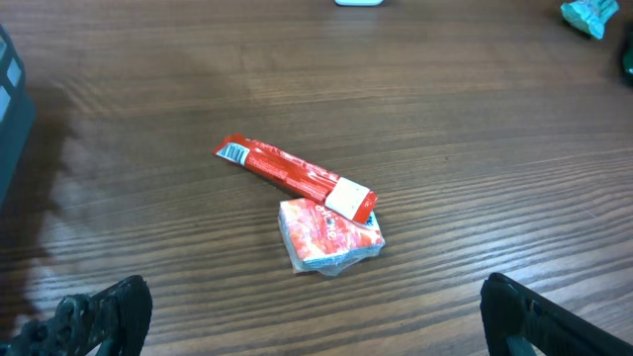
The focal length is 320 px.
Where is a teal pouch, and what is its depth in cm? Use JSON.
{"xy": [591, 20], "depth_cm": 54.4}
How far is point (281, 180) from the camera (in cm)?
26.7
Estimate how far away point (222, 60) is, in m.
0.364
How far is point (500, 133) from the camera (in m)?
0.382
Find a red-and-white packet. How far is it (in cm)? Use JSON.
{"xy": [321, 186], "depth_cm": 25.5}
